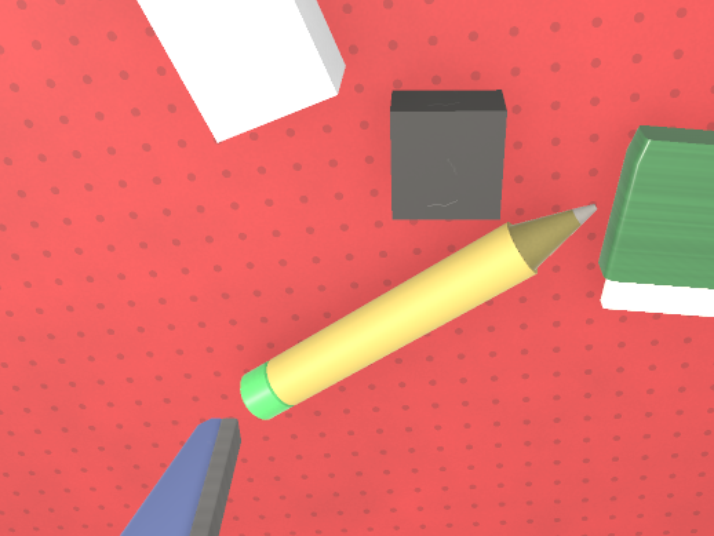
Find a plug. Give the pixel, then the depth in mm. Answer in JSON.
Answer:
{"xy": [694, 218], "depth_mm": 179}

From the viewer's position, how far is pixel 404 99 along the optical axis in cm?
17.3

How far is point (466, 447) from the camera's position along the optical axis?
0.236 metres

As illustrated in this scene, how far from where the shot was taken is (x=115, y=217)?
0.202 m

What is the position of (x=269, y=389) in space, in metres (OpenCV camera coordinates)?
(-0.024, 0.033, 0.211)

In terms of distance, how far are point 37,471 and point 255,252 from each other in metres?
0.117

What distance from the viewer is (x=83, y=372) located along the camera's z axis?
23.1 centimetres

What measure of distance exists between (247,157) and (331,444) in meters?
0.098

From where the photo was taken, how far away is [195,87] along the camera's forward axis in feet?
0.526

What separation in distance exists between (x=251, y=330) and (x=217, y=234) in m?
0.031

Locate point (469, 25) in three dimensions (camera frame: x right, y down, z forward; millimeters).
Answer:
(25, -53, 169)

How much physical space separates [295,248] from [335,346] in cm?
2.8

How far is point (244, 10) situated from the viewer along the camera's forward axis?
5.95 inches

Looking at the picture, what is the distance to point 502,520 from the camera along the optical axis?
0.830ft

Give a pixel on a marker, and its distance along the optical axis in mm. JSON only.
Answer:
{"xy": [408, 312], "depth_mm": 194}

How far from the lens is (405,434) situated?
23.5 cm

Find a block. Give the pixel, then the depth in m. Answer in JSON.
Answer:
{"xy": [447, 155], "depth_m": 0.171}
